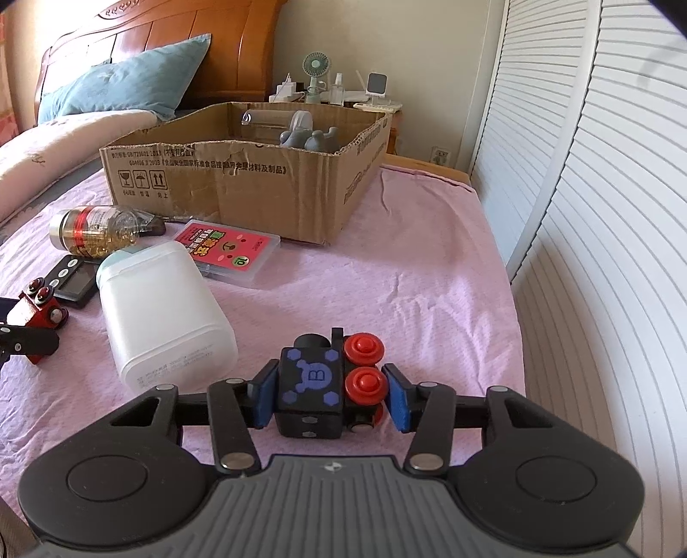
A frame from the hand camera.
The black toy train block near 332,388 is the target; the vertical direction the cardboard box near 194,165 needs to travel in the image is down.
From the camera's view, relative to the cardboard box near 194,165, the black toy train block near 332,388 is on the right.
Pushing the black toy train block near 332,388 to the cardboard box near 194,165 moves it, in depth from the camera, farther
